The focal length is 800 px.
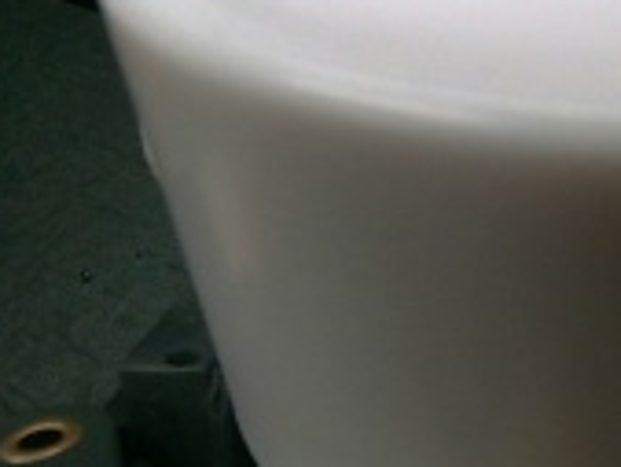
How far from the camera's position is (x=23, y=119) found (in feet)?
0.920

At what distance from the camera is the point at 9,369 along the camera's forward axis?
0.651 ft

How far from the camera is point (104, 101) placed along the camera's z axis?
28.5 cm

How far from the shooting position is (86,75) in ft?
0.979

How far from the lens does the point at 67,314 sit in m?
0.210

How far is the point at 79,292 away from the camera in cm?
21.5
